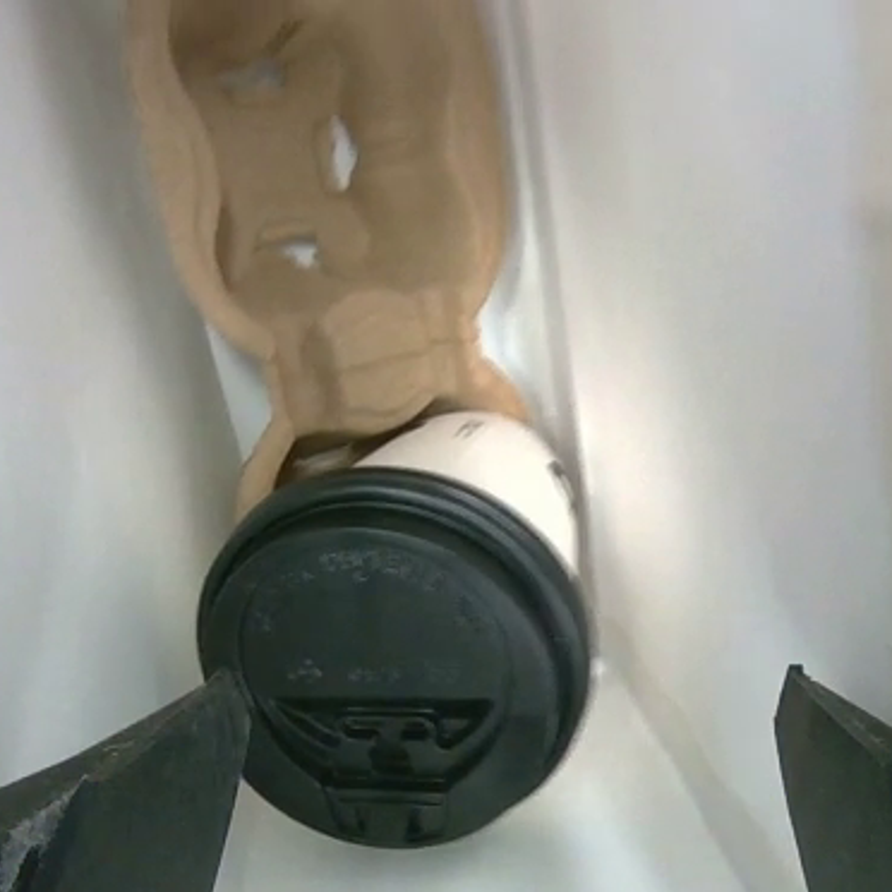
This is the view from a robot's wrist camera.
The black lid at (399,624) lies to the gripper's left.
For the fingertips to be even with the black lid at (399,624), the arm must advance 3.9 centimeters.
